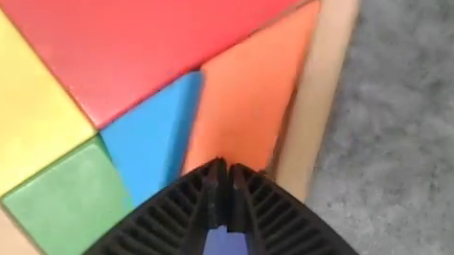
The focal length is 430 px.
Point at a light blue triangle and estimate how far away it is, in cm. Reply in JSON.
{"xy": [149, 144], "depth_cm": 11.8}
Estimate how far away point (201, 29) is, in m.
0.114
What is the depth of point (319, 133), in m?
0.122
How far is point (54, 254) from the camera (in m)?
0.129
